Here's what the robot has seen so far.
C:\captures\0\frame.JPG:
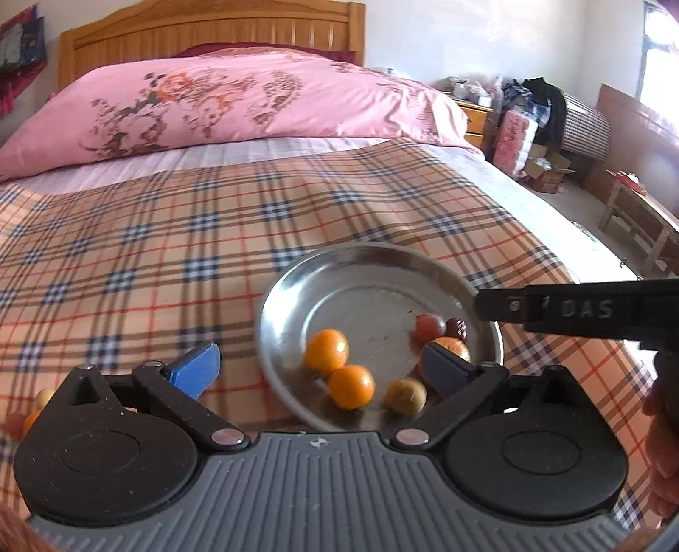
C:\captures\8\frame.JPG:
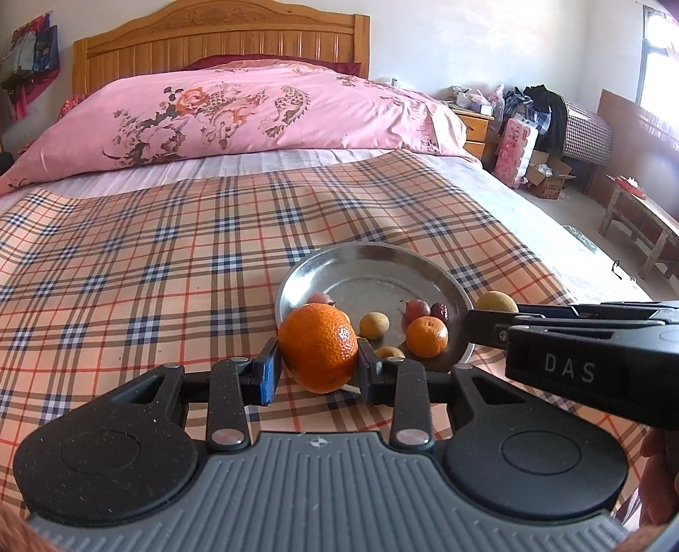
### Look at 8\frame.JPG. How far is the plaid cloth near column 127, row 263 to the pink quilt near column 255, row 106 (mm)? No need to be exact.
Roughly 593 millimeters in a straight line.

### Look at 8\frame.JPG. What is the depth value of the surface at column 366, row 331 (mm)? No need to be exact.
The surface at column 366, row 331 sits about 307 millimeters away.

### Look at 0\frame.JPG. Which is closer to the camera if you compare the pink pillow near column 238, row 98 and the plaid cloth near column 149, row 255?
The plaid cloth is the nearer one.

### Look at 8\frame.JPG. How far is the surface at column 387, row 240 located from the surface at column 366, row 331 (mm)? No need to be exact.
That's roughly 162 millimeters.

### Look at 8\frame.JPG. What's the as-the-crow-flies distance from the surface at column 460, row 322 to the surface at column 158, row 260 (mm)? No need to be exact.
Around 392 millimeters, point to point.

